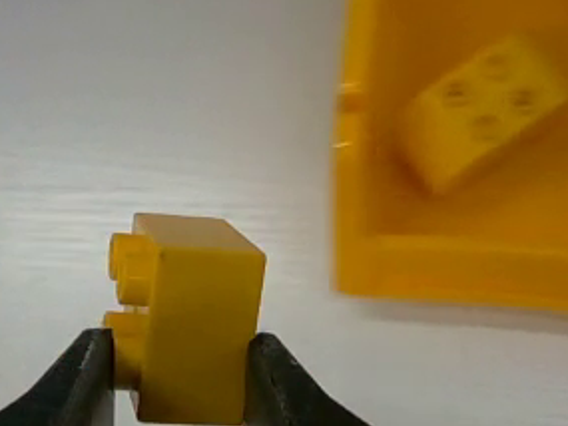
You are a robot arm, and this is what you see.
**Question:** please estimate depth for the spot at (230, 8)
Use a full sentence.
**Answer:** The image puts the spot at (230, 8) at a depth of 356mm.

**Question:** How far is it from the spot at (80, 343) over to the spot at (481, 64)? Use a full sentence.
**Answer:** Measured in 3D, the distance from the spot at (80, 343) to the spot at (481, 64) is 206mm.

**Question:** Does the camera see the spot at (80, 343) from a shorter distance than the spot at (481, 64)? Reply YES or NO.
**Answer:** YES.

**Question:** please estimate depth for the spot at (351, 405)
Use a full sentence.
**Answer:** Measured from the camera, the spot at (351, 405) is 310mm away.

